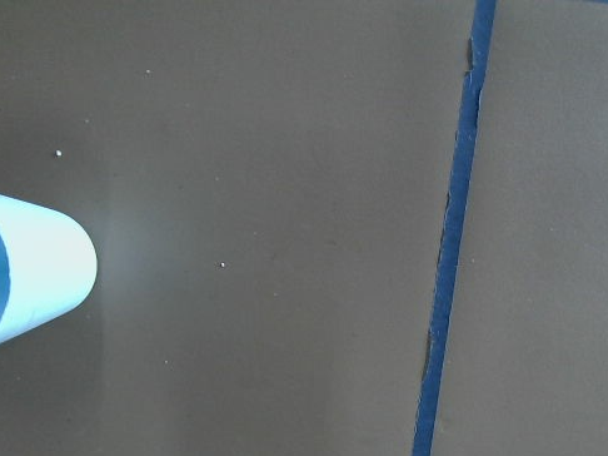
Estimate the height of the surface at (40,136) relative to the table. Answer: It's 0.0 centimeters up.
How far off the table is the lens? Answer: It's 30.5 centimeters up.
